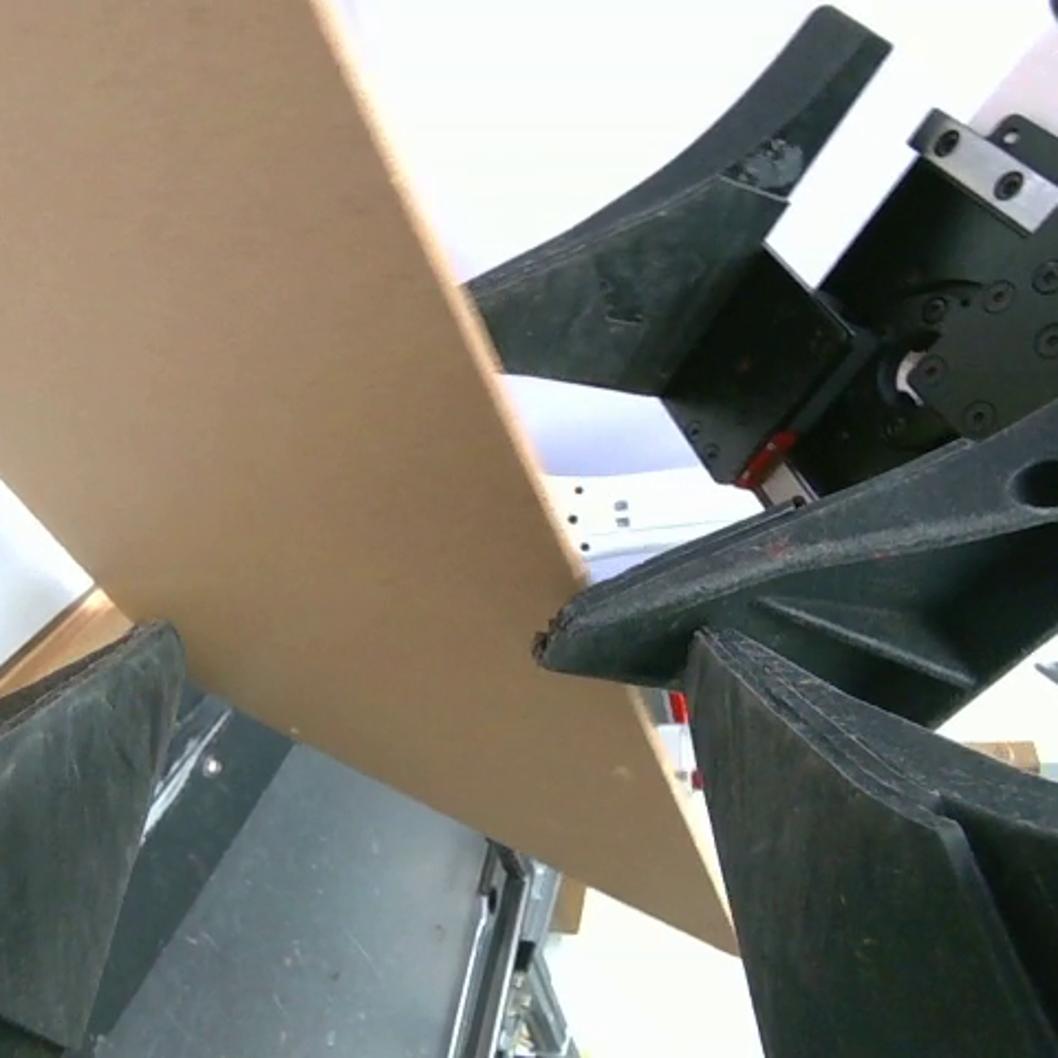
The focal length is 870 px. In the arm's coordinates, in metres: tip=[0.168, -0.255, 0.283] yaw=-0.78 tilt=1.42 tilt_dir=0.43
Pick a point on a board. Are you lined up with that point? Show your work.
Board: at (366, 585)
Where the gripper would land if lowered straight down: (436, 648)
Error right in the picture ~ 0.028 m (measured in the arm's xy plane; from this camera angle, the point appears left of the landing spot)
Error up in the picture ~ 0.020 m
Picture right, in the arm's axes = (cos(yaw), sin(yaw)) = (cos(-0.78), sin(-0.78)) = (0.711, -0.703)
Picture up, in the arm's axes = (-sin(yaw), cos(yaw)) = (0.703, 0.711)
Move = error right * picture right + error up * picture up = 0.028 * (0.711, -0.703) + 0.020 * (0.703, 0.711) = (0.034, -0.005) m
New position = tip + move = (0.168, -0.255) + (0.034, -0.005) = (0.202, -0.260) m
Length of the move = sqrt(0.034**2 + (-0.005)**2) = 0.034 m
Lined up (within 0.02 m)? 0.034 >= 0.02, so no
